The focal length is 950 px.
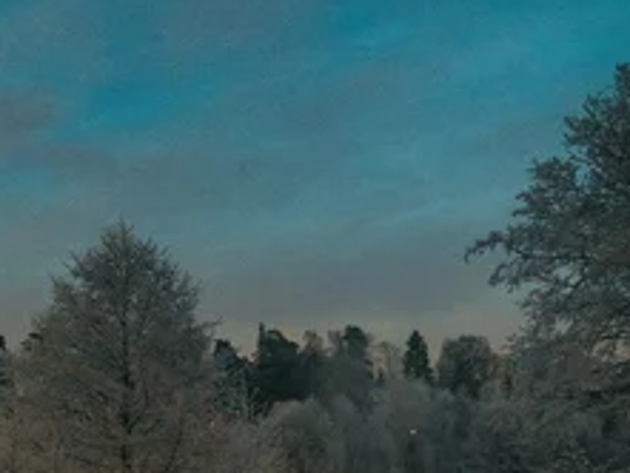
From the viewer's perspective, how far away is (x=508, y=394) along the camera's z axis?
2184 cm

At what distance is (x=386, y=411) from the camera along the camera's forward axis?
5526 cm

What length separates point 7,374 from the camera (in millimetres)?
24307

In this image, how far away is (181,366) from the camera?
75.9 ft

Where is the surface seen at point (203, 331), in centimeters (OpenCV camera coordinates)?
(-279, 239, 2395)

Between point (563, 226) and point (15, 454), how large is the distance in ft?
43.4

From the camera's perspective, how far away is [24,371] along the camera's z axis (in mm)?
23241

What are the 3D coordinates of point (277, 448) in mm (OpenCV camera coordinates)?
(-966, 5473, 24700)

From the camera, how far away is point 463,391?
57.2 meters

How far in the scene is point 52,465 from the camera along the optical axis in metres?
22.0

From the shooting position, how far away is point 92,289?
23.1 metres

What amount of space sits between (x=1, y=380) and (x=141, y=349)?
4.63m

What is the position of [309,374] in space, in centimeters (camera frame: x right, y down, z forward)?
(-51, 834, 5839)

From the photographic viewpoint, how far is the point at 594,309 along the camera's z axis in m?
19.5

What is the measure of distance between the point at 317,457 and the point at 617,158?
2683cm
